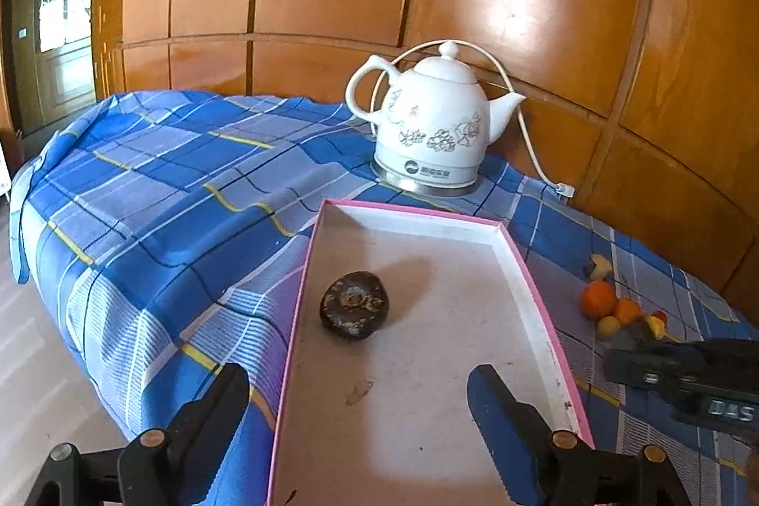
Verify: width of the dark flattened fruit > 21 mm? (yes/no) Yes.
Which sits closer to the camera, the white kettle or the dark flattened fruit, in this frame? dark flattened fruit
